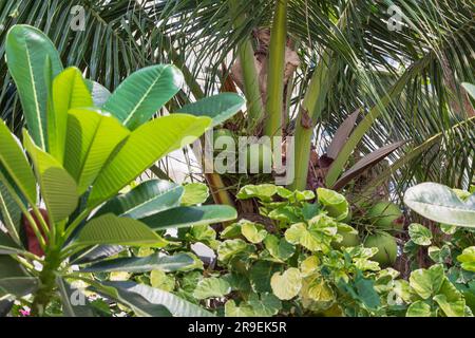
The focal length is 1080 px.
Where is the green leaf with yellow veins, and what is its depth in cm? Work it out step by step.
Pixel: (304, 237)
Opposite edges: (287, 229), (324, 247)
Size in the image = √((324 - 287)² + (247 - 229)²) = 41 px
True size ≈ 17.8 cm
Distance from the camera = focal length × true size / size in the image = 1080 × 17.8 / 41 = 468.9 cm
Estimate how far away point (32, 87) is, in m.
4.324
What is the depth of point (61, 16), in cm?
623.4
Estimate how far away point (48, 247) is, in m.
4.263
